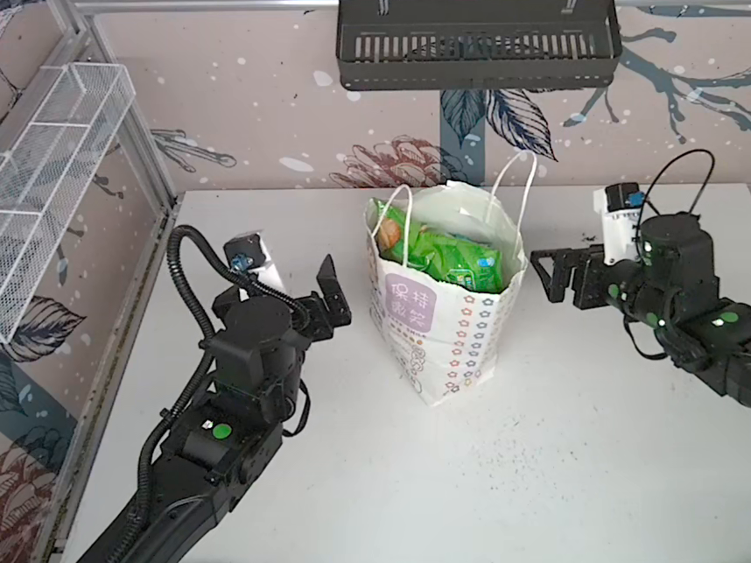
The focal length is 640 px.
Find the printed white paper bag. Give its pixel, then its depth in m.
(444, 287), 0.778 m
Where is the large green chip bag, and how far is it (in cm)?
(399, 238), 84.5 cm
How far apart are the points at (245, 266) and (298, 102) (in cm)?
57.4
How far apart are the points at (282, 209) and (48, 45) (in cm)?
45.7
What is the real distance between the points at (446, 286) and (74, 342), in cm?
61.8
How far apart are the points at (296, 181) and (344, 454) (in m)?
0.56
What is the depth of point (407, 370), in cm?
92.6
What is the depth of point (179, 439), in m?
0.54
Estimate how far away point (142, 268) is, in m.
1.19
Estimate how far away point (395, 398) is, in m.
0.96
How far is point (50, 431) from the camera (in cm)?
91.6
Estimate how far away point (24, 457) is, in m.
0.86
